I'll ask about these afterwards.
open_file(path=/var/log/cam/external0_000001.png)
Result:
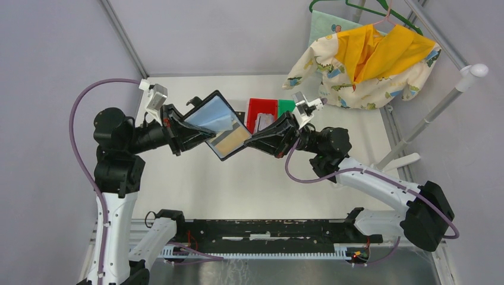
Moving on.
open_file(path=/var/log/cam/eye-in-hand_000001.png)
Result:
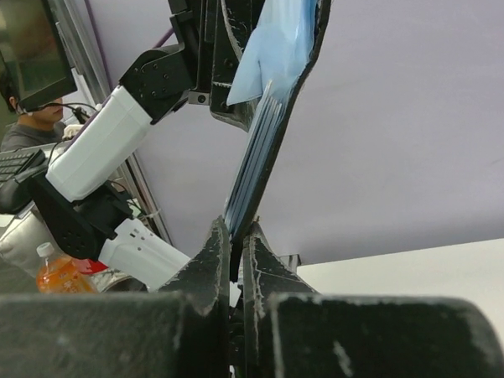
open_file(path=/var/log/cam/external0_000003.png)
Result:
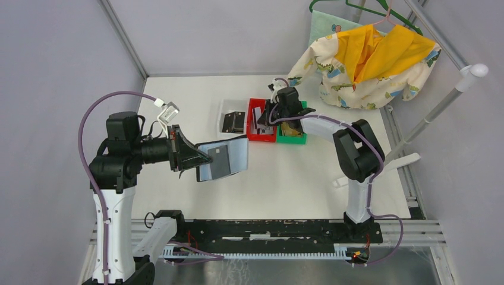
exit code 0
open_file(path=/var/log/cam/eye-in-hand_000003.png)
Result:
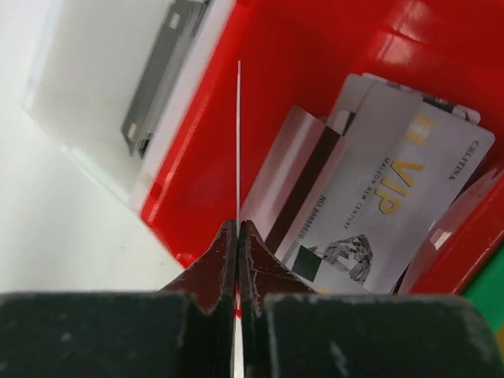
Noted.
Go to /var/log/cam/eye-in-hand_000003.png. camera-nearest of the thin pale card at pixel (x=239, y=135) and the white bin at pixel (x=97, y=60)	The thin pale card.
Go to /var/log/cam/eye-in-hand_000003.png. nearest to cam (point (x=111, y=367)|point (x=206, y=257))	Point (x=111, y=367).
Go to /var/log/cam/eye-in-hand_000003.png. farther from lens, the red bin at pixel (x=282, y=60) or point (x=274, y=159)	Point (x=274, y=159).
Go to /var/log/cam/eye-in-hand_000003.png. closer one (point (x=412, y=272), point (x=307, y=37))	Point (x=412, y=272).
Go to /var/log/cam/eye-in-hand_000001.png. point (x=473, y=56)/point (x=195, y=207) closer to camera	Point (x=473, y=56).
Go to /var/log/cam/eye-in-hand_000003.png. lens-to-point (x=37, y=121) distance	22.5 cm.
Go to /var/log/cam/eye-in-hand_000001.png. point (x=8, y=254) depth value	139.9 cm.
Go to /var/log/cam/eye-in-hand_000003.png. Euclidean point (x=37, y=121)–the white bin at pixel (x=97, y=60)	5.5 cm.
